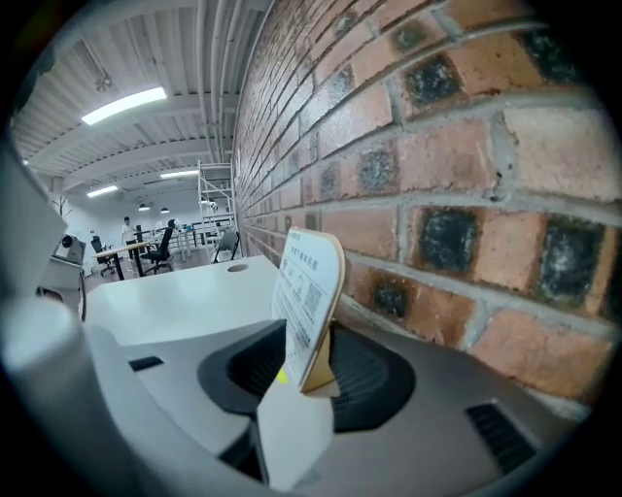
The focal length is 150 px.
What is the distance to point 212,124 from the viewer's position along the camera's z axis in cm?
164.6

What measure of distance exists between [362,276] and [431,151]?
0.133 m

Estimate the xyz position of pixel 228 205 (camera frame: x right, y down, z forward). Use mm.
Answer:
(-1569, -790, 2526)

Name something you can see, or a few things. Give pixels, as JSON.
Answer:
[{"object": "card stand", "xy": [312, 296]}]

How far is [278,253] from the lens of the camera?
0.434 meters

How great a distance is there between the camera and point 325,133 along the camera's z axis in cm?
16.8

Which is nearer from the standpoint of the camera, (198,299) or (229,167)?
(198,299)

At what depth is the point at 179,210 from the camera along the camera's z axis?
10.653 ft

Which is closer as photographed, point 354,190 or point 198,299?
point 354,190

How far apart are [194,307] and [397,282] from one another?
291 millimetres

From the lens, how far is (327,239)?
0.316 ft

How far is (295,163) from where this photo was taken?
0.826 feet

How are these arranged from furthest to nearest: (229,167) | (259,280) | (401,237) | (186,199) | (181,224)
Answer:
(186,199), (181,224), (229,167), (259,280), (401,237)

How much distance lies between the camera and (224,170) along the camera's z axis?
229.0 cm

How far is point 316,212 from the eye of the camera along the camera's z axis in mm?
220

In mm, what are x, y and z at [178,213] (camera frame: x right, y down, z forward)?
(-3755, -951, 3249)

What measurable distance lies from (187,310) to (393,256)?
0.300 metres
